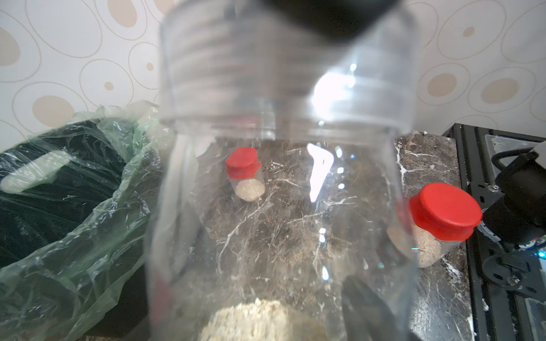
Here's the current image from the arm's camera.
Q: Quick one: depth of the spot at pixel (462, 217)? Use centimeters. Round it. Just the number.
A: 23
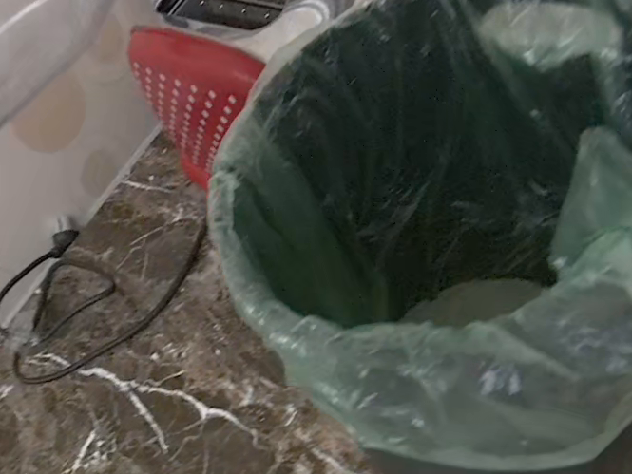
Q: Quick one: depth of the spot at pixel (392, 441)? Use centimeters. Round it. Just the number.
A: 25
